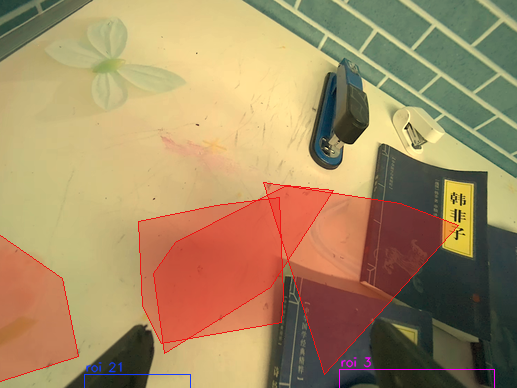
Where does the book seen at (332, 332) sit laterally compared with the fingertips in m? right: 0.054 meters
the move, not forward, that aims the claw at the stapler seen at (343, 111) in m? right: 0.083 meters and up: 0.051 meters
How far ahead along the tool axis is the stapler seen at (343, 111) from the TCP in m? ~0.182 meters
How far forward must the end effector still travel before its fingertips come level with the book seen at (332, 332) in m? ~0.052 meters
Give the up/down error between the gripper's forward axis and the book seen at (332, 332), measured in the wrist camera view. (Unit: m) down: 0.080 meters
